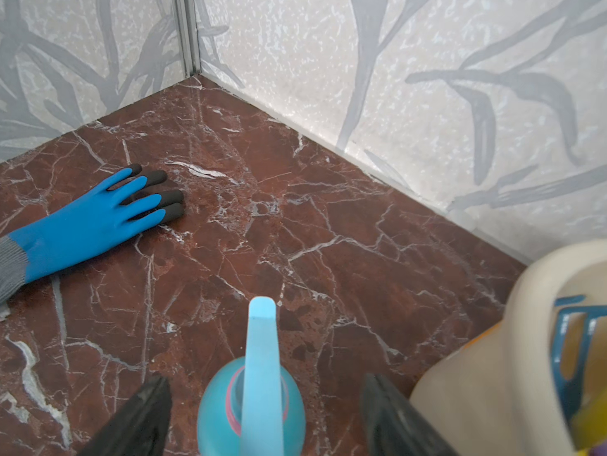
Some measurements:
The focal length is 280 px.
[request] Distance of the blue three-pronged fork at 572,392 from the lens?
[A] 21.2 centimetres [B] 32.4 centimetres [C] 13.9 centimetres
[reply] [A] 21.2 centimetres
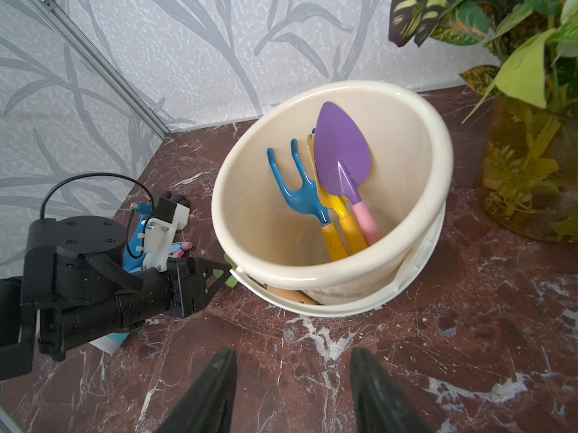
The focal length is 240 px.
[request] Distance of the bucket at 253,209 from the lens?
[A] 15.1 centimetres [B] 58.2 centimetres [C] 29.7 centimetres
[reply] [C] 29.7 centimetres
